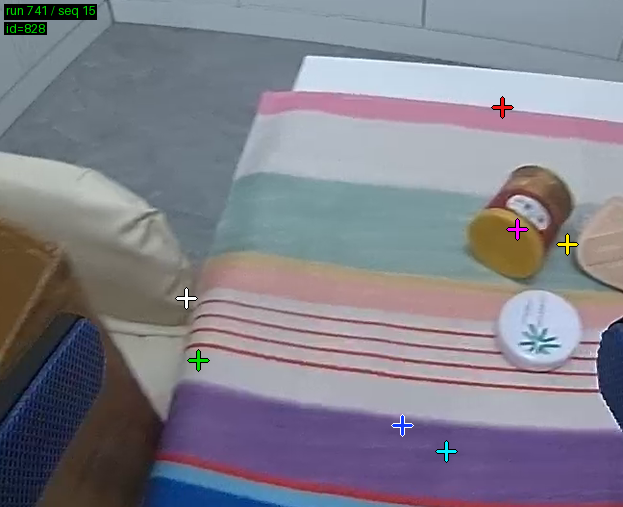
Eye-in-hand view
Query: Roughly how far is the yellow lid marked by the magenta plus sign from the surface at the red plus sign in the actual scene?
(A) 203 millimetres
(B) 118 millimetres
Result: (A)
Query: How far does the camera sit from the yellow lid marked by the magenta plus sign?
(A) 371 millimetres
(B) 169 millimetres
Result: (A)
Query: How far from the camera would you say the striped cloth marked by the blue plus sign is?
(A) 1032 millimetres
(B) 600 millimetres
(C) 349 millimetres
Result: (C)
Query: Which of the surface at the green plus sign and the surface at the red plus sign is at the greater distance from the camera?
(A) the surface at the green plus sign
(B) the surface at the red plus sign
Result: (B)
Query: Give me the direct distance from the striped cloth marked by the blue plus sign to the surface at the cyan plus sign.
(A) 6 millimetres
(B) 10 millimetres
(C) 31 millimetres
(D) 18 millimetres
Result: (C)
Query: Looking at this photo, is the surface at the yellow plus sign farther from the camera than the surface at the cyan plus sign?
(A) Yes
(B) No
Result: (A)
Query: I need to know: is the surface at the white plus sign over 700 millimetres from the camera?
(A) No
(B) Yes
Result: (A)
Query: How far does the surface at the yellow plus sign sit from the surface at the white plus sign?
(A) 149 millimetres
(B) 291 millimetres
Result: (B)
